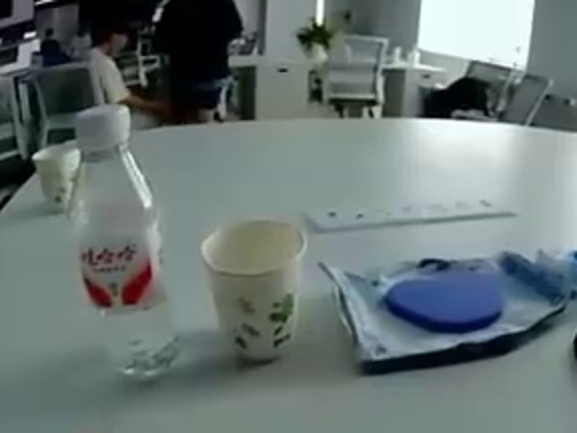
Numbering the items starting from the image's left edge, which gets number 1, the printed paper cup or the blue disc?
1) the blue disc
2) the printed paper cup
2) the printed paper cup
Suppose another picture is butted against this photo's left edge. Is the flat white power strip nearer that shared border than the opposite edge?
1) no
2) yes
1) no
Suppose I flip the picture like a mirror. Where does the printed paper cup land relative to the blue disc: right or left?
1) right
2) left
1) right
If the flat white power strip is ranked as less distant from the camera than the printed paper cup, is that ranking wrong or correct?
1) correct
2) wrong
2) wrong
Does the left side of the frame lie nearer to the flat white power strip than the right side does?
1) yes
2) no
2) no
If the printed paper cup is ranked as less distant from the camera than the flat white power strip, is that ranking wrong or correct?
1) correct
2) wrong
1) correct
